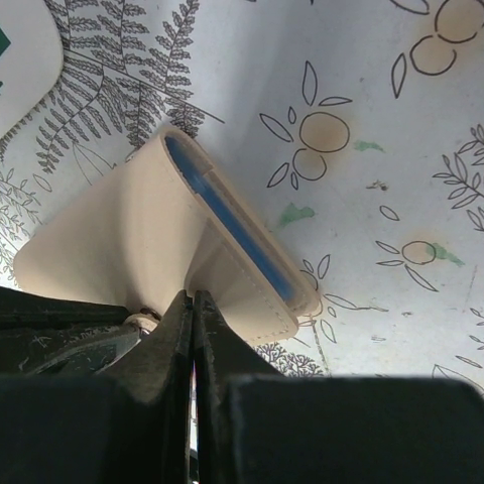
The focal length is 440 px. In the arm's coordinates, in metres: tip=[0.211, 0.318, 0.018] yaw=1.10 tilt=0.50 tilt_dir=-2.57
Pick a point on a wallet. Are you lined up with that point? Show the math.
Wallet: pixel (161, 234)
Spot straight below the gripper: (211, 276)
Offset right in the picture: about -0.011 m
Offset up in the picture: about 0.025 m
Picture right, in the arm's axes = (cos(yaw), sin(yaw)) = (cos(1.10), sin(1.10)) = (0.454, 0.891)
Picture up, in the arm's axes = (-sin(yaw), cos(yaw)) = (-0.891, 0.454)
Move = offset right * picture right + offset up * picture up = -0.011 * (0.454, 0.891) + 0.025 * (-0.891, 0.454) = (-0.027, 0.002) m
Target = tip + move = (0.211, 0.318) + (-0.027, 0.002) = (0.184, 0.320) m
Distance to move = sqrt((-0.027)^2 + 0.002^2) = 0.027 m
Lined up (within 0.02 m)? 0.027 >= 0.02, so no
